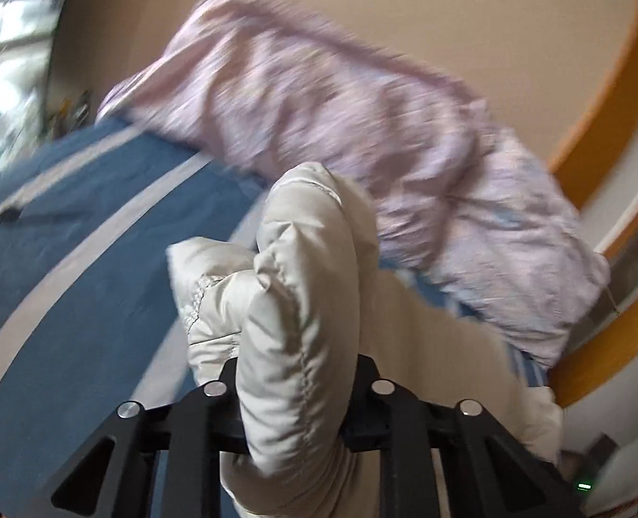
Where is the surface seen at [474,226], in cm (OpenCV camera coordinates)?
(29.5, -6.1, 48.9)

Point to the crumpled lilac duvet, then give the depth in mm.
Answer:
[349,110], 387 mm

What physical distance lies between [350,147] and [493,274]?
35.0 centimetres

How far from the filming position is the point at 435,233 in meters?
0.469

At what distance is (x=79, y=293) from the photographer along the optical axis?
0.613ft

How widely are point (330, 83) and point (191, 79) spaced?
219 mm

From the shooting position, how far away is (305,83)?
1.232 feet

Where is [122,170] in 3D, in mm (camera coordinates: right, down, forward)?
(-257, -118, 305)

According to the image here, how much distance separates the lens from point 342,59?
15.31 inches

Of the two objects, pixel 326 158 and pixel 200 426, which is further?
pixel 326 158

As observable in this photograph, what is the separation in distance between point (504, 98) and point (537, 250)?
0.312 meters

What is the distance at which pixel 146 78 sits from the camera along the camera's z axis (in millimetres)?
343

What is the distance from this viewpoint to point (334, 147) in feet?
1.296

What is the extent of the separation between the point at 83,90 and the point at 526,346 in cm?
138.4

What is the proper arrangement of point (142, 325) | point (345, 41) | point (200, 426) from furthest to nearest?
1. point (345, 41)
2. point (142, 325)
3. point (200, 426)

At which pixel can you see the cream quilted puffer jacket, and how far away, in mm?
(302,293), 69 mm

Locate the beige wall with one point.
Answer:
(466, 16)

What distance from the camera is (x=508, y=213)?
0.451 m

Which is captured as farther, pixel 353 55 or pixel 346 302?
pixel 353 55

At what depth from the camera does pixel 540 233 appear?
44.4 cm
